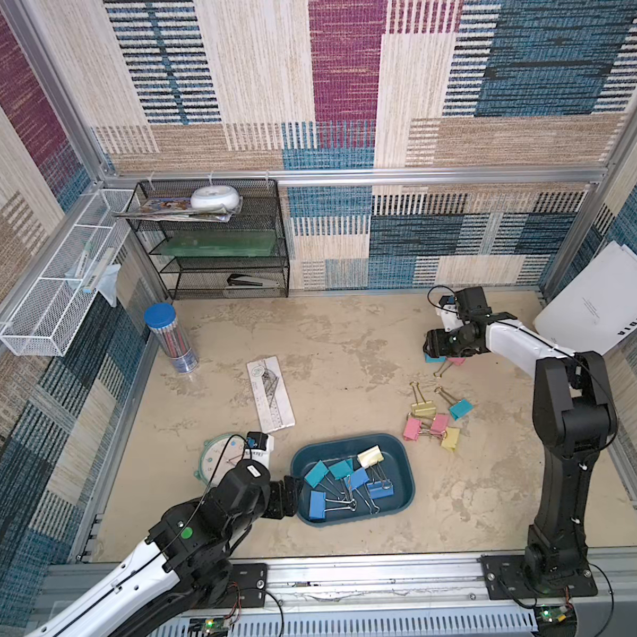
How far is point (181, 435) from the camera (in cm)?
95.0
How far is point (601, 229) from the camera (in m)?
1.021
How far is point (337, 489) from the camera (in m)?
0.850
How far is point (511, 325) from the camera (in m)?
0.718
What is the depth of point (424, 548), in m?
0.793
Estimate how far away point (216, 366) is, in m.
1.068
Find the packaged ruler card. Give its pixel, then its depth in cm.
(275, 412), 97.2 cm
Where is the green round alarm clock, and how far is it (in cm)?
(218, 452), 89.2 cm
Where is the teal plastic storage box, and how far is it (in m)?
(341, 479), 0.855 m
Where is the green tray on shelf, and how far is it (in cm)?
(250, 242), 107.9 cm
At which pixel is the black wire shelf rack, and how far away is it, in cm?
(201, 236), 106.6 cm
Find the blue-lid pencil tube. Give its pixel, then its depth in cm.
(162, 318), 91.5 cm
